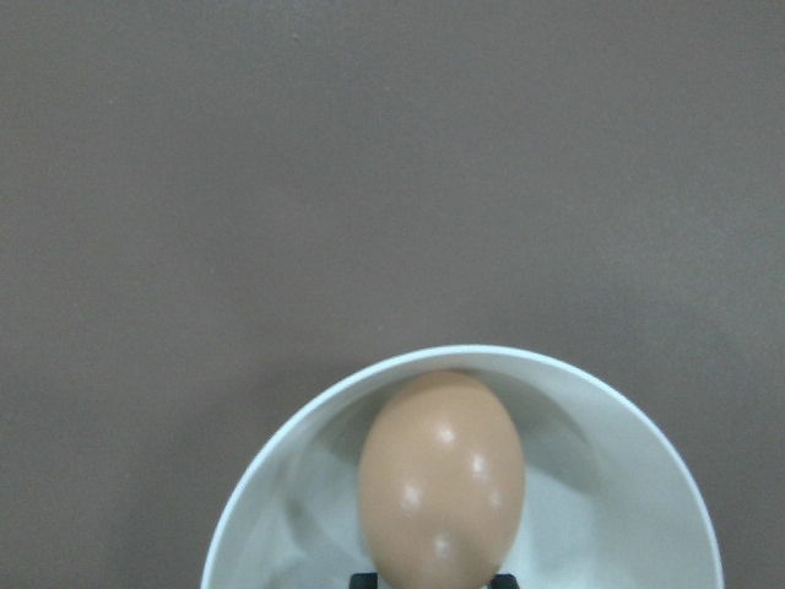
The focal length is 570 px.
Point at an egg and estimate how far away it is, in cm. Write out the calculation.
Location: (439, 490)
Endpoints: (358, 480), (524, 480)
Span in pixels = 524 - 358 = 166 px
True span ≈ 4.2 cm
Depth = focal length * true span / span in pixels = 570 * 4.2 / 166 = 14.4 cm
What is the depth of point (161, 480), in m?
0.167
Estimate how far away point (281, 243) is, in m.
0.173
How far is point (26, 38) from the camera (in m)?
0.168
